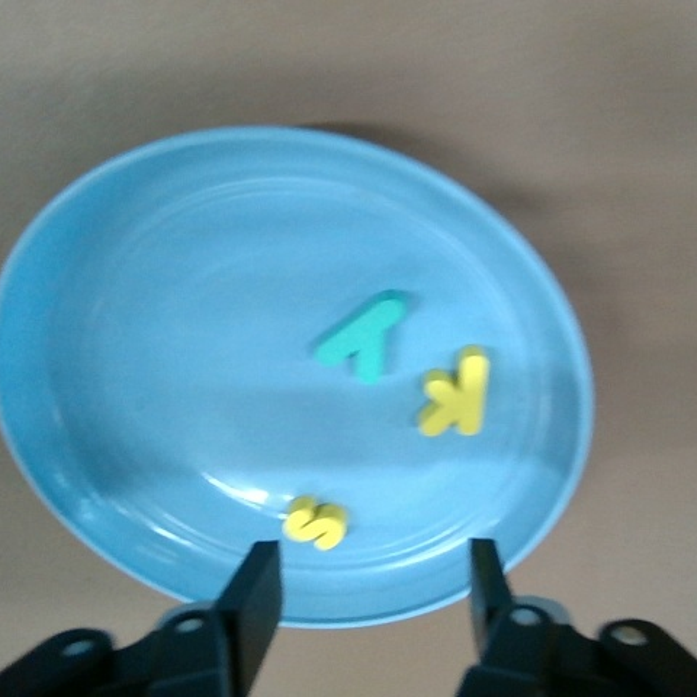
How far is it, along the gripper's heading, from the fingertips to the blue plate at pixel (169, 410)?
Roughly 1.9 in ahead of the tips.

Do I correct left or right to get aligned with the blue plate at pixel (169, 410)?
Left for the blue plate at pixel (169, 410).

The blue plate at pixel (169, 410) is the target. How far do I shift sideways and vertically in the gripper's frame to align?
Shift 3.1 in left and 1.5 in up.

